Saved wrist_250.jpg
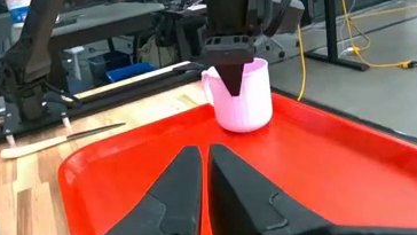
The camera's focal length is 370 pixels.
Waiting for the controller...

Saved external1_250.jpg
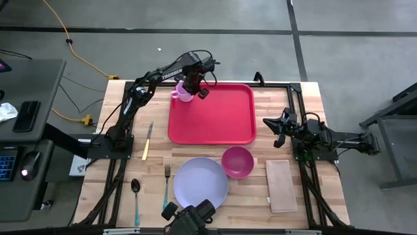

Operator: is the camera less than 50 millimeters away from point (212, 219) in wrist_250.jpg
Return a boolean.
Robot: false
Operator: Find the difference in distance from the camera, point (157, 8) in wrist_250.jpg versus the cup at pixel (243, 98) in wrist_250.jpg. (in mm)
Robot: 691 millimeters
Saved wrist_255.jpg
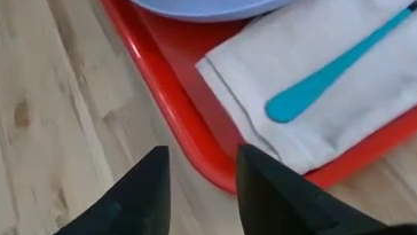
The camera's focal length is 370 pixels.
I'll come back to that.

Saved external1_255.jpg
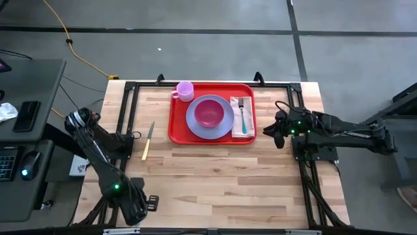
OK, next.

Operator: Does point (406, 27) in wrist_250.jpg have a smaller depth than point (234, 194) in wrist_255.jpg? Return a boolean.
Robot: false
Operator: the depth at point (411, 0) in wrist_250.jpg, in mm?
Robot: 5376 millimeters
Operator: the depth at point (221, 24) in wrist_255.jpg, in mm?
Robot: 311 millimeters
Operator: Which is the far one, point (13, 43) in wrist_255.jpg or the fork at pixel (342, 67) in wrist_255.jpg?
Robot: point (13, 43) in wrist_255.jpg
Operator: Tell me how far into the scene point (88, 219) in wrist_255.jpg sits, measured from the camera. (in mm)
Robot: 63 millimeters
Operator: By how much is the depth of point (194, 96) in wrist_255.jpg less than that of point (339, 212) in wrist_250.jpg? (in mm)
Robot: 83 millimeters
